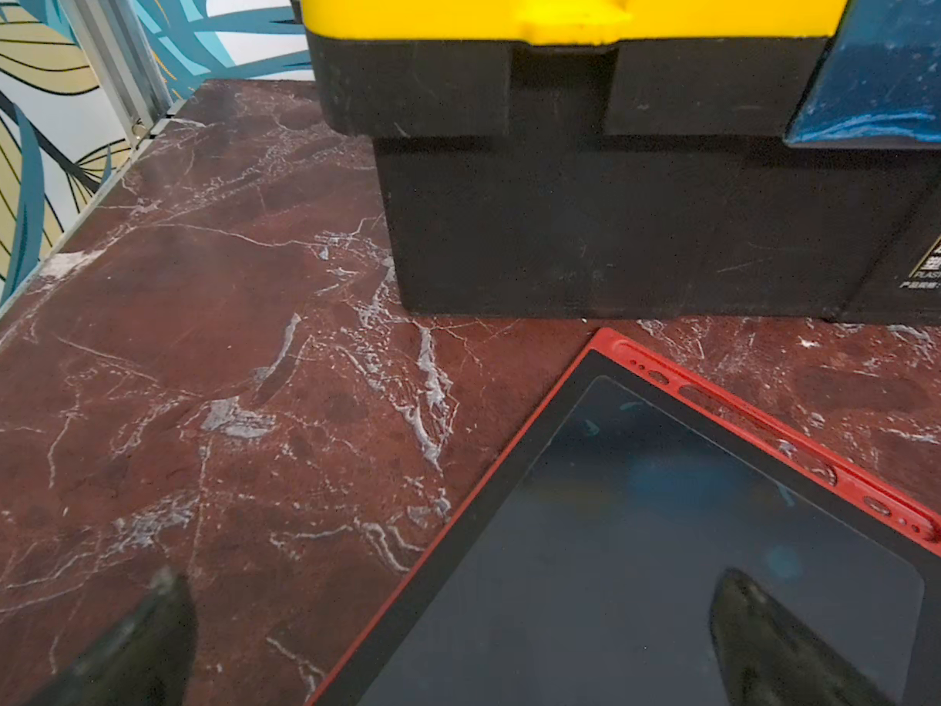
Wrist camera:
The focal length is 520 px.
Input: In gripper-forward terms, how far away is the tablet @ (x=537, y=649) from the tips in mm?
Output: 34 mm ahead.
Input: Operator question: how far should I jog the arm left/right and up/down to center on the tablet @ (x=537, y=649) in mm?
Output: 27 mm to the right and 73 mm down to line up with the tablet @ (x=537, y=649).
